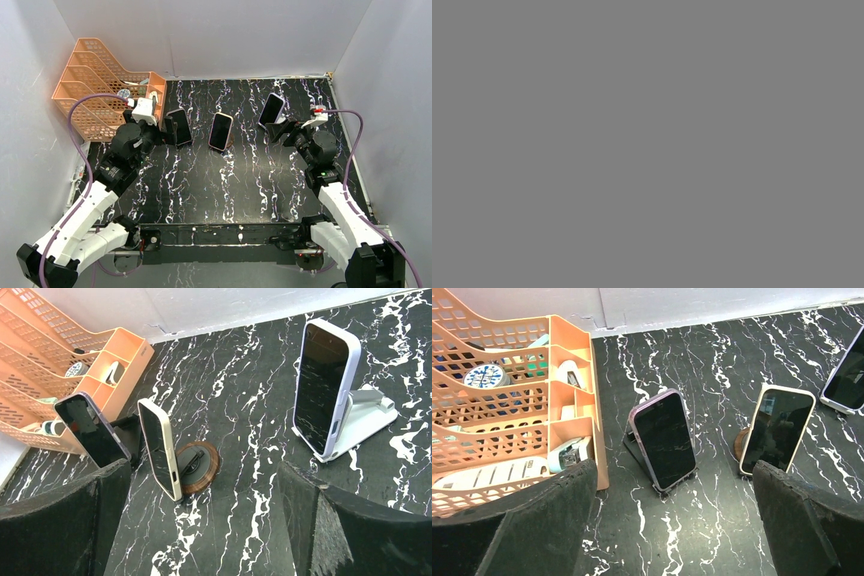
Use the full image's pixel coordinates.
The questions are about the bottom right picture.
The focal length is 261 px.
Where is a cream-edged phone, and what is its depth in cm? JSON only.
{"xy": [777, 429], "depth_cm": 38.2}
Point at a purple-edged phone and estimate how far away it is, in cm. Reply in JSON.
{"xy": [663, 439], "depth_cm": 34.9}
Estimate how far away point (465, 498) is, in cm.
33.2
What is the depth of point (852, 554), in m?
0.065
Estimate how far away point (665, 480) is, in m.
0.387
